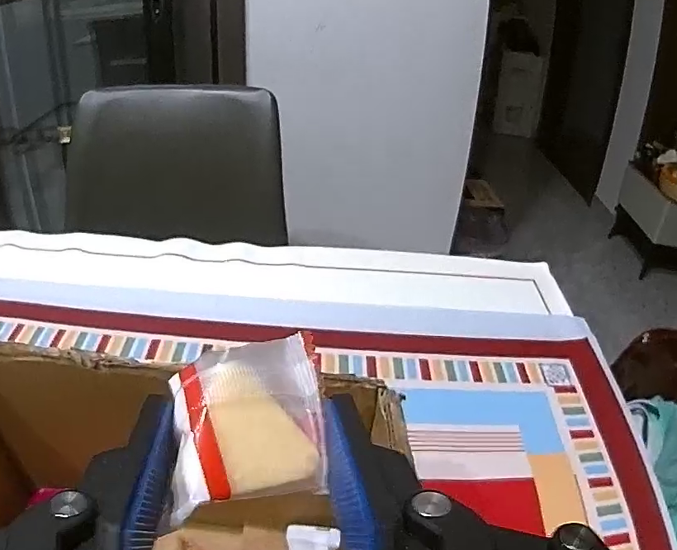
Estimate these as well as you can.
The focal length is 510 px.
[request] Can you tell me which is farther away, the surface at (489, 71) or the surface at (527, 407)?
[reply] Farther: the surface at (489, 71)
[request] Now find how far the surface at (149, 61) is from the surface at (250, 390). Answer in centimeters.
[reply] Roughly 135.5 centimetres in a straight line.
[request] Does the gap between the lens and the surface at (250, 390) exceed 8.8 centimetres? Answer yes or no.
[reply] yes
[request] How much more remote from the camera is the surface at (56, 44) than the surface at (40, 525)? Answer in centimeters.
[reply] The surface at (56, 44) sits 113.9 centimetres further back.
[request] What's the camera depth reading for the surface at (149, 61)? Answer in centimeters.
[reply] Roughly 122.5 centimetres.
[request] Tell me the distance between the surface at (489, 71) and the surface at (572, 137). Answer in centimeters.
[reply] I get 71.4 centimetres.
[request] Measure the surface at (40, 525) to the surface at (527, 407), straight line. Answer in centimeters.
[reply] ~42.3 centimetres
